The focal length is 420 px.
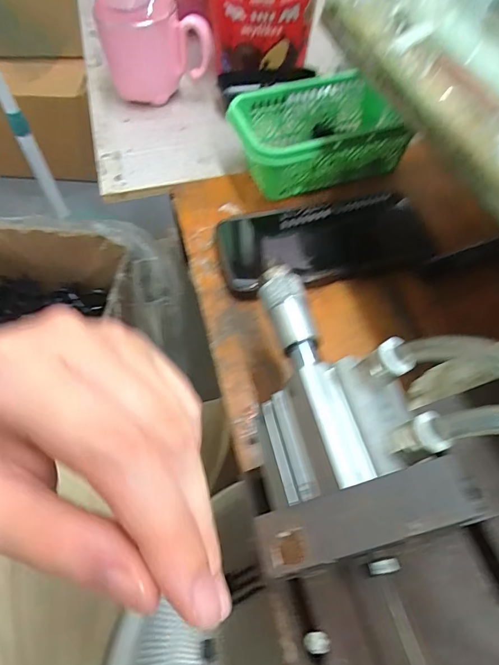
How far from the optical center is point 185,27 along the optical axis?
1.359ft

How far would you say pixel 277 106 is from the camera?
37.9 centimetres

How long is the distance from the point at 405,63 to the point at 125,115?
1.059 feet

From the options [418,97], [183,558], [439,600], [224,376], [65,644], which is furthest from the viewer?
[65,644]

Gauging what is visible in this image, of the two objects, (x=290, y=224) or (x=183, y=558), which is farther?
(x=290, y=224)

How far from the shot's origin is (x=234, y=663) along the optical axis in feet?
1.404

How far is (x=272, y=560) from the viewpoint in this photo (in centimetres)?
13.8

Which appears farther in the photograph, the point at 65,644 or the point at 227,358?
the point at 65,644

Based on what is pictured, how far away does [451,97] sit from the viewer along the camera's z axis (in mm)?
209

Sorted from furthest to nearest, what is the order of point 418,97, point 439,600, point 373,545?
point 418,97 > point 439,600 > point 373,545

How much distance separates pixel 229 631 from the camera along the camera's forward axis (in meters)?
0.442

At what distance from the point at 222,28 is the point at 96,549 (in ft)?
1.649

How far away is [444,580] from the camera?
0.588 feet

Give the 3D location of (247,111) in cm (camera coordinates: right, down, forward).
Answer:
(-0.2, -19.9, 37.6)

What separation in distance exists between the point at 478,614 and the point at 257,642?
0.350 metres

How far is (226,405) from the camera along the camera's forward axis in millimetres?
269

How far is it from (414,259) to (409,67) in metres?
0.135

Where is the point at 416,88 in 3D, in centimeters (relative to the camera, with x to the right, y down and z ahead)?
(8.9, -13.1, 22.4)

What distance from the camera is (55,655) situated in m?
0.327

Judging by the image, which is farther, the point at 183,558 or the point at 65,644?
the point at 65,644

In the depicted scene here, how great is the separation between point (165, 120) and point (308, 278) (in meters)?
0.266

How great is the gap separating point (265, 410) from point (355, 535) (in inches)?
2.89

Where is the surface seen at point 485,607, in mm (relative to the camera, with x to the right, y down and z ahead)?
(97, 113, 172)
